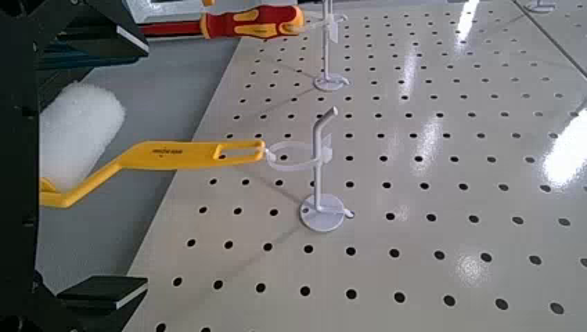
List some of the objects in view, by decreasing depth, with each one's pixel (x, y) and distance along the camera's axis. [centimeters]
- white metal hook: [328, 80], 33.7 cm
- red yellow screwdriver: [260, 21], 28.1 cm
- white metal hook: [321, 212], 22.2 cm

